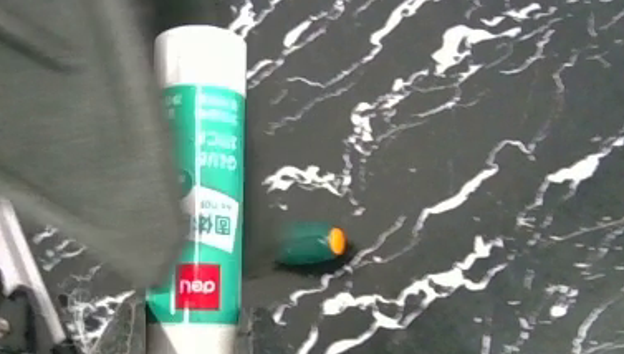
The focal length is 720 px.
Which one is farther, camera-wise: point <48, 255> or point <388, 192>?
Point <48, 255>
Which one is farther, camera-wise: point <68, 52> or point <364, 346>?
Point <364, 346>
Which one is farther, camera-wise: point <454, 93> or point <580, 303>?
Point <454, 93>
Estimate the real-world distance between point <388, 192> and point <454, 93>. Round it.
8cm
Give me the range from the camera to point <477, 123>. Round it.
48cm
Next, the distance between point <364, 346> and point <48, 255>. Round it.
30cm
